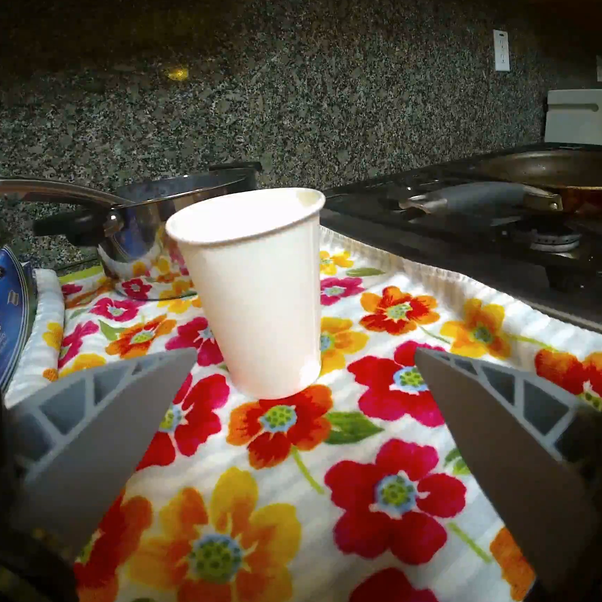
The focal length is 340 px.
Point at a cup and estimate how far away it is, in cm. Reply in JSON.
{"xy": [250, 246], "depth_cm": 14.7}
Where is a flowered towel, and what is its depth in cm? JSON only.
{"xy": [337, 492], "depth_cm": 13.1}
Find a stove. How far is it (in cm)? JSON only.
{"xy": [595, 272], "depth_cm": 22.3}
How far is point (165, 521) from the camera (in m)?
0.122
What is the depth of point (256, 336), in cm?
17.2
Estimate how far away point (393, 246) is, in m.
0.357
